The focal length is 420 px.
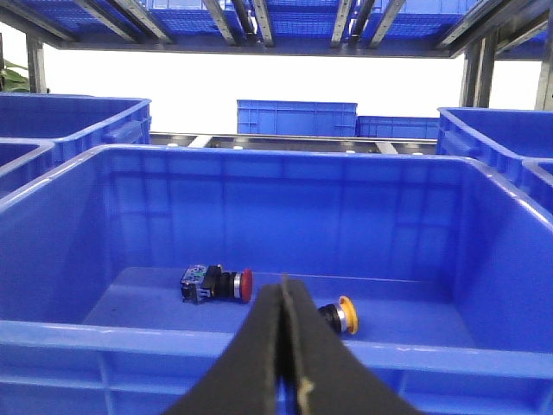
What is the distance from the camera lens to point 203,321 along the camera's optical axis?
17.87 inches

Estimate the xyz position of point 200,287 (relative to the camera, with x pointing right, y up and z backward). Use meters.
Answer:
(-0.081, -0.099, -0.472)

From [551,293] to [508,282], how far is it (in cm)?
6.0

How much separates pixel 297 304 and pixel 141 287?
0.45 m

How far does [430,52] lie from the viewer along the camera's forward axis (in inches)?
81.76

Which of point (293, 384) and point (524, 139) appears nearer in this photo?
point (293, 384)

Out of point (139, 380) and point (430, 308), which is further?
point (430, 308)

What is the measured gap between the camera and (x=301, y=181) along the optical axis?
488 mm

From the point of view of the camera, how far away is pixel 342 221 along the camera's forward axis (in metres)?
0.50

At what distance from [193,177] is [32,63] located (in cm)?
192.2

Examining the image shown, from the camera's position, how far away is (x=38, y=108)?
32.12 inches

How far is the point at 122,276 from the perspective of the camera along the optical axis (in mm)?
524

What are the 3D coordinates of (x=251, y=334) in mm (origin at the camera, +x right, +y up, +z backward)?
(-4, -27, -86)

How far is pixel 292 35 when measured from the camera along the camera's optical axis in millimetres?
2046

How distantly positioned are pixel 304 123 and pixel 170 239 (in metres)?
1.07

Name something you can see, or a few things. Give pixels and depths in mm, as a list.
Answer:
- yellow-capped button (340, 316): 425 mm
- receiving box (190, 338): 197 mm
- red-capped button (217, 284): 480 mm

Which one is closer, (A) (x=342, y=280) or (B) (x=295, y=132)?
(A) (x=342, y=280)

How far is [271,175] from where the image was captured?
0.49 metres
